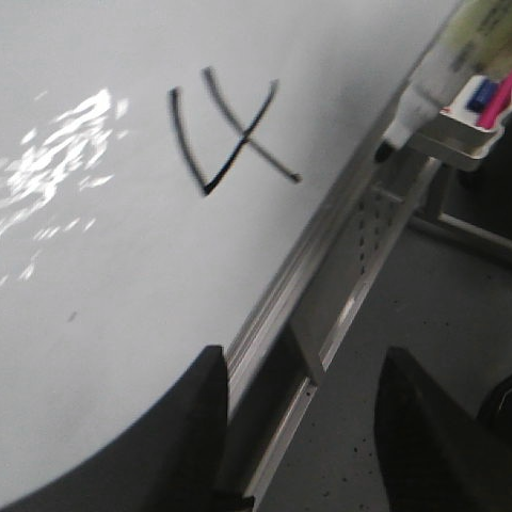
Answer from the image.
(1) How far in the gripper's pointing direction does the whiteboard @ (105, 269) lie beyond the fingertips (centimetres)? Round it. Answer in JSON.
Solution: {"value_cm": 10}
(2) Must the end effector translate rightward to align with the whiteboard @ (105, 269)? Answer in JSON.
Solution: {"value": false}
